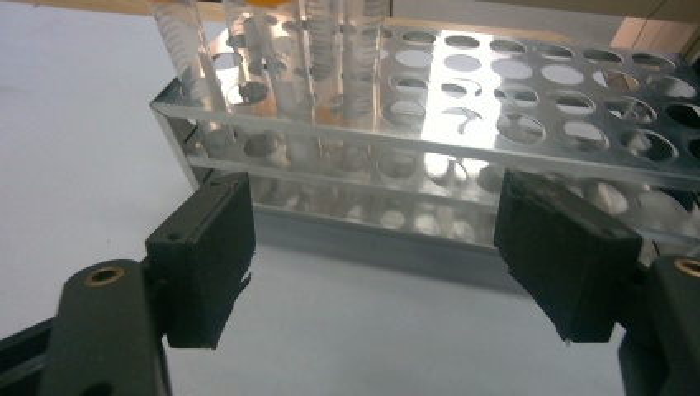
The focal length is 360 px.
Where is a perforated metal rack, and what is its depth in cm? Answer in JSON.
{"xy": [580, 114], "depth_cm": 15.0}
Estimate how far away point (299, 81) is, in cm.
15.4
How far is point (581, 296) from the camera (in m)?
0.073
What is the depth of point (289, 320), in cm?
16.6
